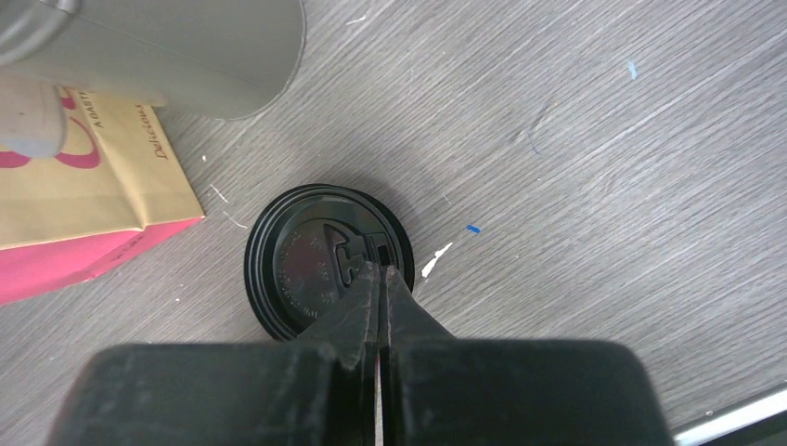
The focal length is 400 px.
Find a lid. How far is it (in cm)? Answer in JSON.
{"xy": [326, 229], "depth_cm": 22.0}
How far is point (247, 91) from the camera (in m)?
0.22
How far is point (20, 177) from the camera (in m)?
0.17
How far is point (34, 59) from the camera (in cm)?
12.7
